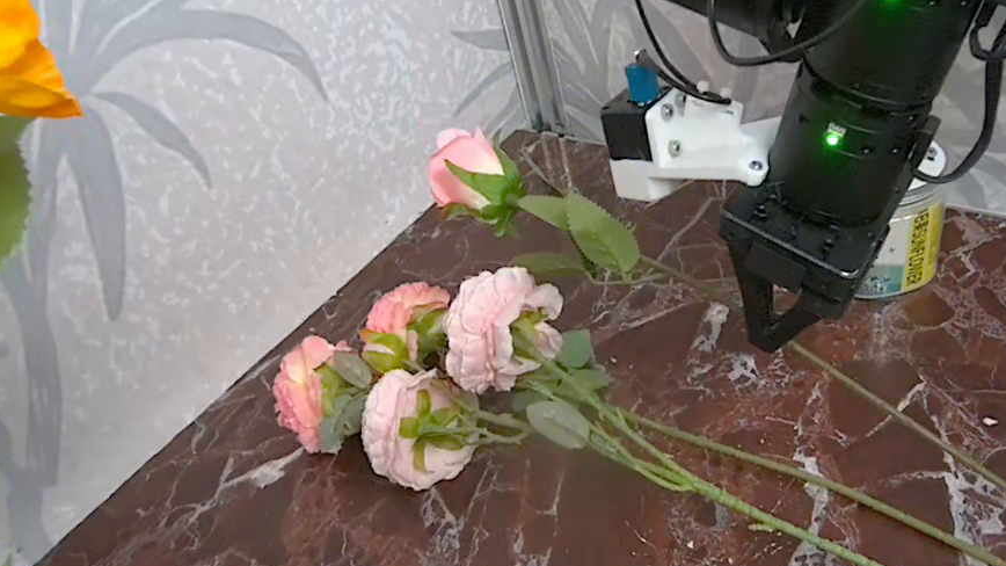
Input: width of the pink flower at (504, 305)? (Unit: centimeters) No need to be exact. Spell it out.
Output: seven centimetres
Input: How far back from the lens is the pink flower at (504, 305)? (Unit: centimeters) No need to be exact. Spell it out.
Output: forty-seven centimetres
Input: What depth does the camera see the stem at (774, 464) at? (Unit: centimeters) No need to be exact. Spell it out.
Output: forty-eight centimetres
